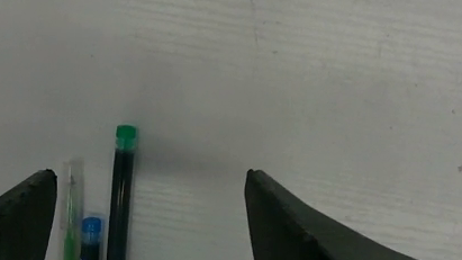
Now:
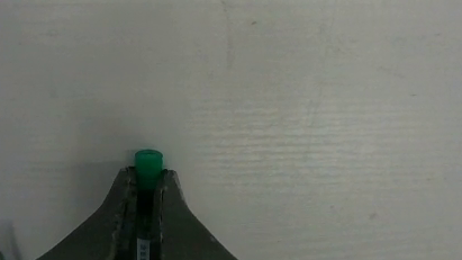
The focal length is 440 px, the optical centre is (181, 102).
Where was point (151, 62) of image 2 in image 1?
[198, 66]
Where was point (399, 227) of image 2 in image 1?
[368, 233]
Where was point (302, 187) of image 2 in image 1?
[293, 181]
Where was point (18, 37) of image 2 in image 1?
[115, 34]
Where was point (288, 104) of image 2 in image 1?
[290, 115]
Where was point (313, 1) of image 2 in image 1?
[319, 44]
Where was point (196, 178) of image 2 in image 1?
[214, 155]
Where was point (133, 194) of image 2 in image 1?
on the gripper
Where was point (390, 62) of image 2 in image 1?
[374, 99]
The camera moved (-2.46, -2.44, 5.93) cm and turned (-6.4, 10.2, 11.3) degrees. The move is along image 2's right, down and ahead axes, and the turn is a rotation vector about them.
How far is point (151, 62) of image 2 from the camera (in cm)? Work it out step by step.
In image 1: (198, 66)
Lens distortion: small
Without the rotation = (198, 66) rotated by (6.4, -10.2, -11.3) degrees = (107, 21)
Shift in x = 107 - 151 = -44 px
Pixels from centre = 107 - 181 = -74 px
Depth = (focal length * move right - pixels from centre * move ahead) / shift = (440 * (-2.46) - (-74) * 5.93) / (-44) = (-1082.4 - (-438.82)) / (-44) = -643.58 / (-44) = 14.6 cm
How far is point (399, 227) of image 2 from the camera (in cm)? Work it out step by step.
In image 1: (368, 233)
Lens distortion: small
Without the rotation = (368, 233) rotated by (6.4, -10.2, -11.3) degrees = (294, 147)
Shift in x = 294 - 399 = -105 px
Pixels from centre = 294 - 181 = 113 px
Depth = (focal length * move right - pixels from centre * move ahead) / shift = (440 * (-2.46) - 113 * 5.93) / (-105) = (-1082.4 - 670.09) / (-105) = -1752.49 / (-105) = 16.7 cm
